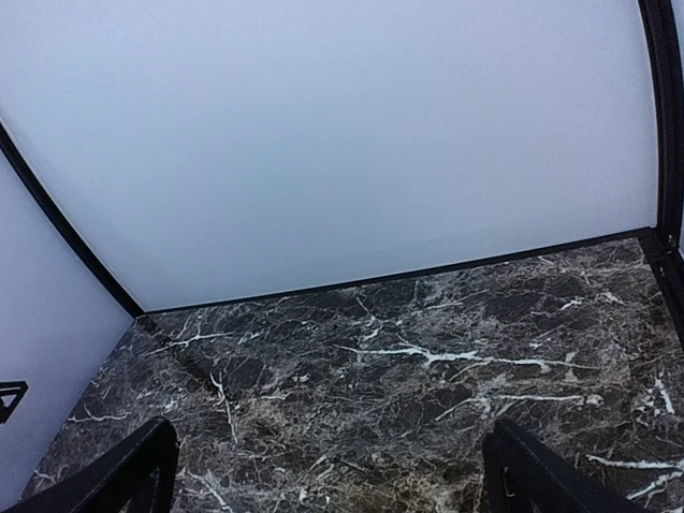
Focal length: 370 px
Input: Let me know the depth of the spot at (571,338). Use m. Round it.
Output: 0.33 m.
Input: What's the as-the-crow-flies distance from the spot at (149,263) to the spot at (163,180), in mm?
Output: 268 mm.
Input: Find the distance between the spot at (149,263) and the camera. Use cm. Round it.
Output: 78 cm.
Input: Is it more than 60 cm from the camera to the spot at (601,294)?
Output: No.
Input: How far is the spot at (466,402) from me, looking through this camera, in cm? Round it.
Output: 34 cm.
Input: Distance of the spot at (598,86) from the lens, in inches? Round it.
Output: 13 in.
